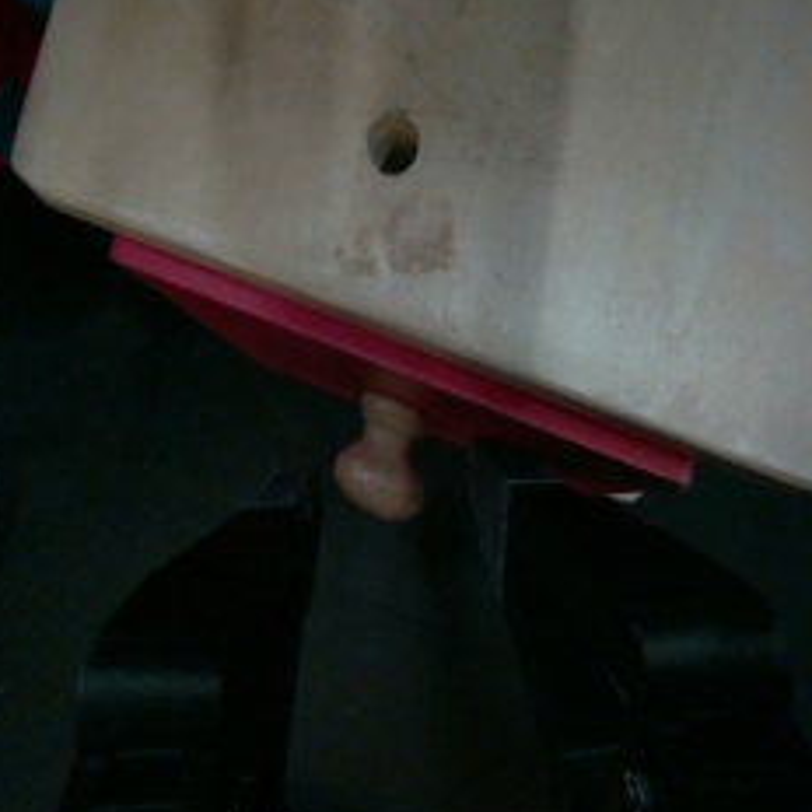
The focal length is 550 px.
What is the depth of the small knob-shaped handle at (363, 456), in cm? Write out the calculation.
True span ≈ 1.9 cm
Edges: (337, 456), (411, 456)
Apparent span = 411 − 337 = 74 px
Depth = focal length × true span ÷ apparent span = 550 × 1.9 ÷ 74 = 14.1 cm
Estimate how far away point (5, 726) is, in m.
0.224
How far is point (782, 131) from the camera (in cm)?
8.3
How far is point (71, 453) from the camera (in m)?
0.231
